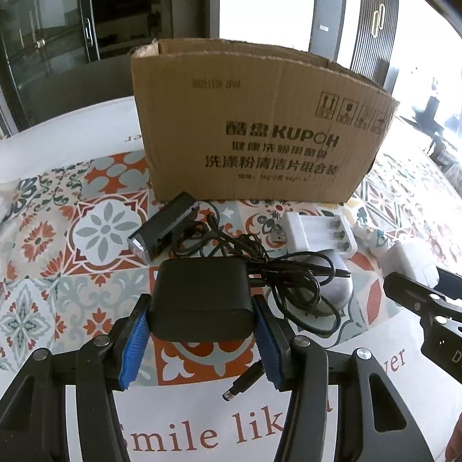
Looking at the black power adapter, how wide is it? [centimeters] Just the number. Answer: 4.8
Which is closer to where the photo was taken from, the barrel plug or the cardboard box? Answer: barrel plug
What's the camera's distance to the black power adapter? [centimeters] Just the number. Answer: 9.9
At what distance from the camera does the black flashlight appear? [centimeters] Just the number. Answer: 18.1
